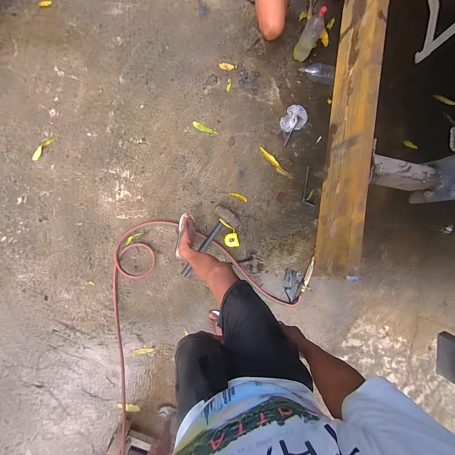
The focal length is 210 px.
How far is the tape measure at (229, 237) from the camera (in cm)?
124.2
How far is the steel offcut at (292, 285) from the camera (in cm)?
131.2
